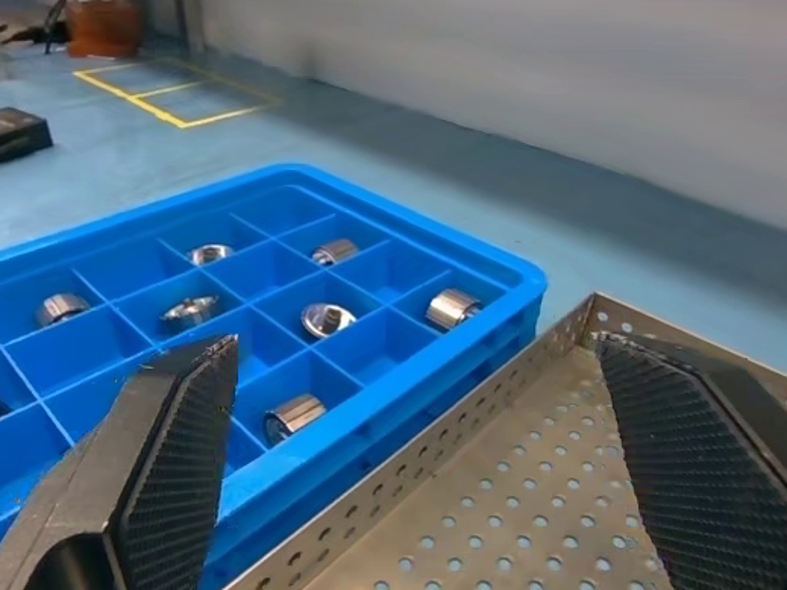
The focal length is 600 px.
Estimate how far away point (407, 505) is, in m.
0.270
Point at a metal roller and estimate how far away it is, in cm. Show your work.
Position in the image: (284, 414)
Edges: (265, 433), (317, 399)
Size in the image = sqrt((317 - 265)**2 + (433 - 399)**2) = 62 px
Actual size ~ 3.0 cm
Distance = focal length * actual size / size in the image = 600 * 3.0 / 62 = 29.0 cm
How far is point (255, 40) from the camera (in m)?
0.888
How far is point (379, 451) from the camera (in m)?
0.269
